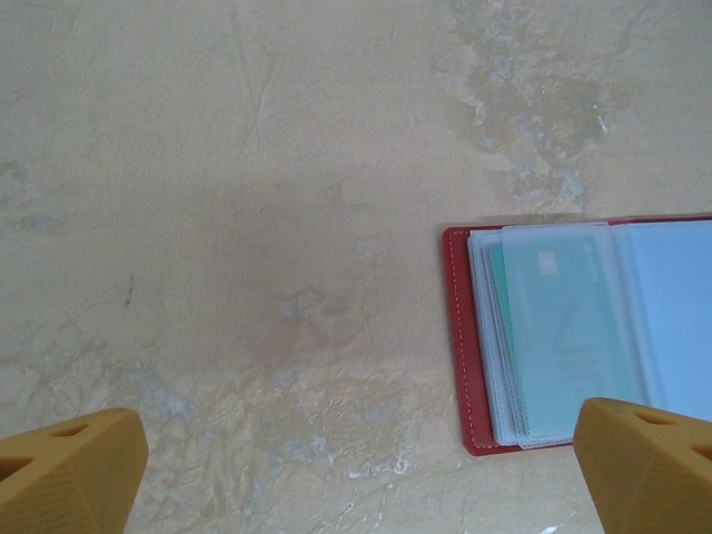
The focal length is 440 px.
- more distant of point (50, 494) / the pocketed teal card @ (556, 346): pocketed teal card @ (556, 346)
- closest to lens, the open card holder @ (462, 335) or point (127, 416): point (127, 416)
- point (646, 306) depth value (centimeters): 20.7
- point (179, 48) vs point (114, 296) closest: point (114, 296)
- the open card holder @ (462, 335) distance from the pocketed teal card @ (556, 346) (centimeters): 4.2
